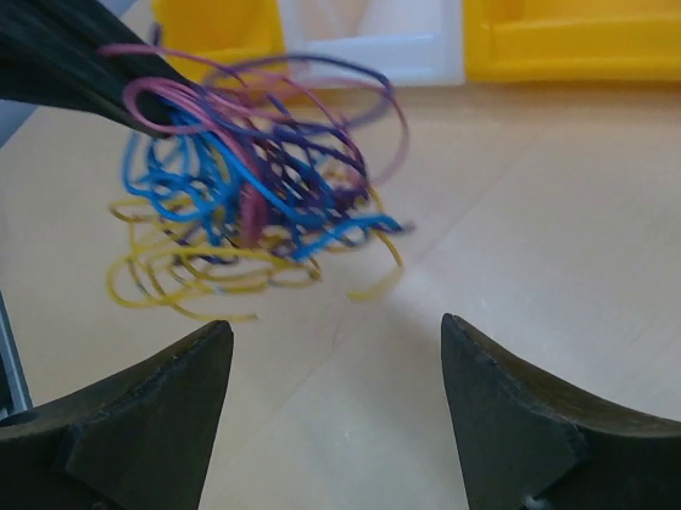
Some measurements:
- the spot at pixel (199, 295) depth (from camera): 33 cm
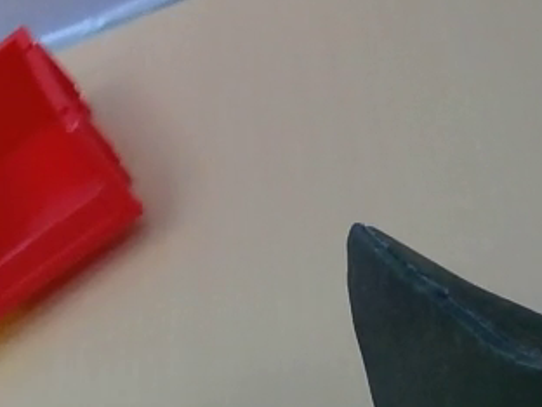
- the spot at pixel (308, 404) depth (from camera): 33 cm
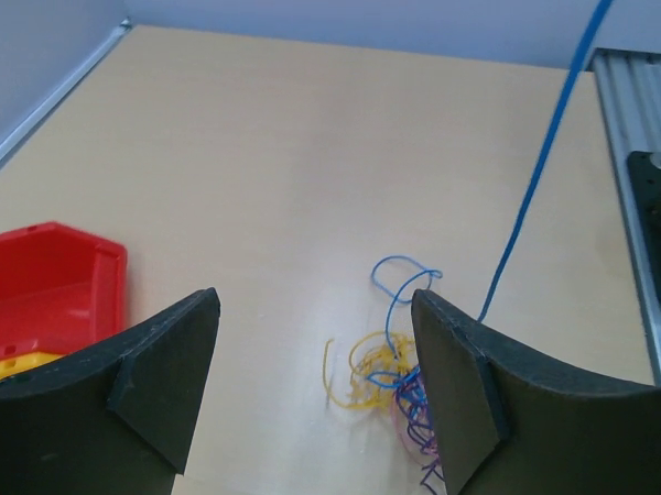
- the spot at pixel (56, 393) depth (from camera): 7 cm
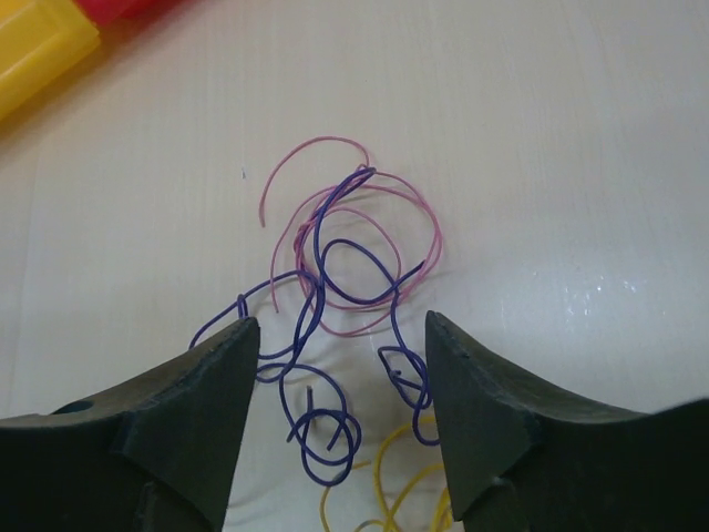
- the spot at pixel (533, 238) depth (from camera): 18 cm
